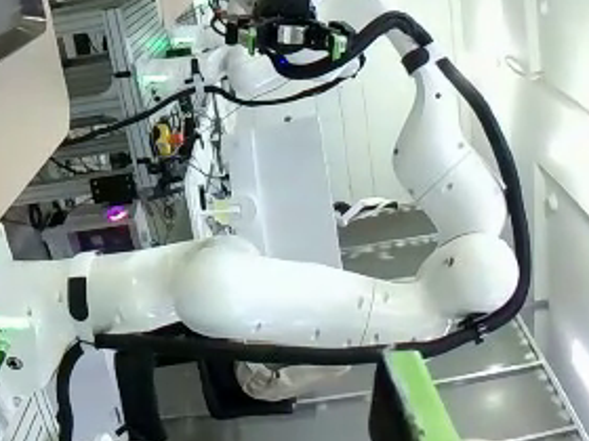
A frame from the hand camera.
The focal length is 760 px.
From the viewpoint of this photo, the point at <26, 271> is 97 centimeters away.
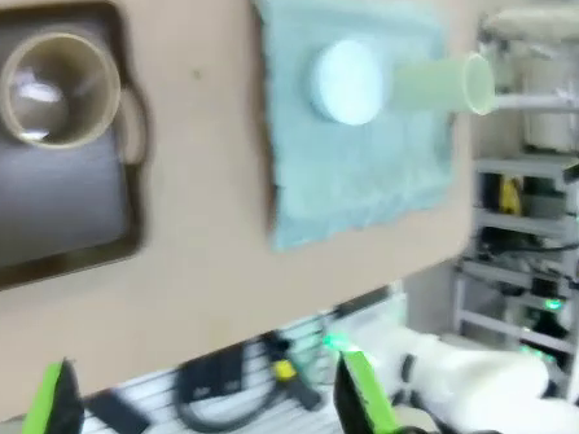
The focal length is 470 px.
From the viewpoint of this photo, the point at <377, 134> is 73 centimeters away.
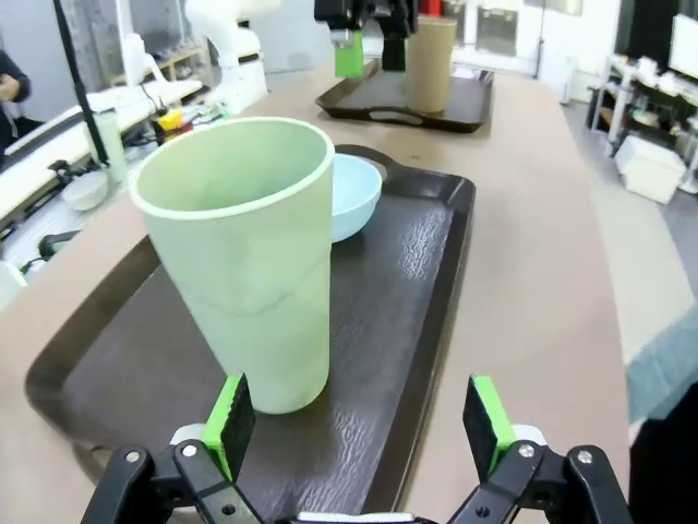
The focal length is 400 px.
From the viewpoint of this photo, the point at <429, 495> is 20 centimeters away.
